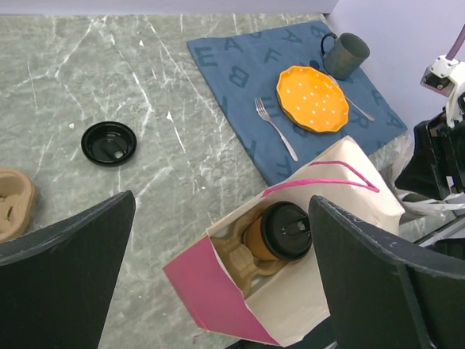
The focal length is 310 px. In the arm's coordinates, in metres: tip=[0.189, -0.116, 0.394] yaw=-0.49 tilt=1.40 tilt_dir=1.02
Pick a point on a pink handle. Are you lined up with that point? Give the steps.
Pink handle: at (333, 181)
Spot straight below the gripper: (143, 291)
Offset right in the image ≈ 0.177 m
Offset up in the image ≈ 0.104 m
Image right, in the arm's axes = (cos(yaw), sin(yaw)) = (cos(-0.49), sin(-0.49)) = (0.882, -0.471)
Image up, in the arm's axes = (-sin(yaw), cos(yaw)) = (0.471, 0.882)
Move = offset right × image right + offset up × image up = 0.177 × (0.882, -0.471) + 0.104 × (0.471, 0.882) = (0.205, 0.008) m
Goal = tip + move = (0.189, -0.116) + (0.205, 0.008) = (0.394, -0.108) m
Length of the move = √(0.205² + 0.008²) = 0.205 m
Lined up (within 0.02 m)? 0.205 ≥ 0.02, so no
